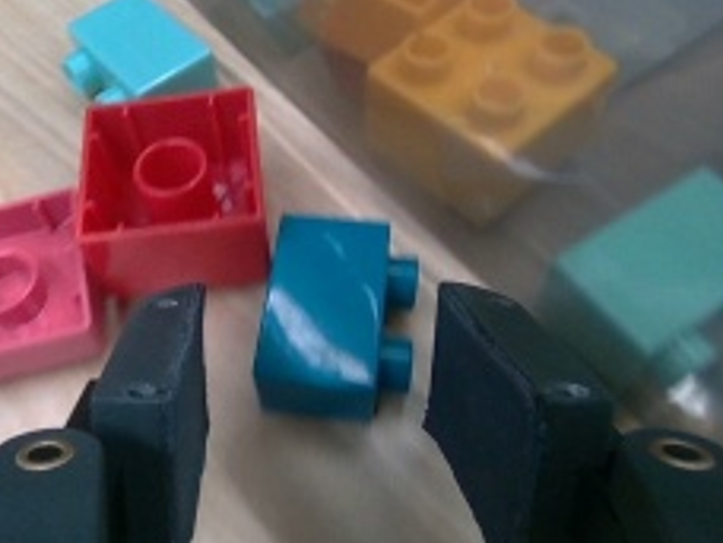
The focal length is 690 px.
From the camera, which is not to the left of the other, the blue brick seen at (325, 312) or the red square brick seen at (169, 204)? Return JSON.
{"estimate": "the blue brick"}
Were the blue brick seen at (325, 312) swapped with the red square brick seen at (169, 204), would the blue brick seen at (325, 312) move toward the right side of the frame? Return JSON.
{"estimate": "no"}
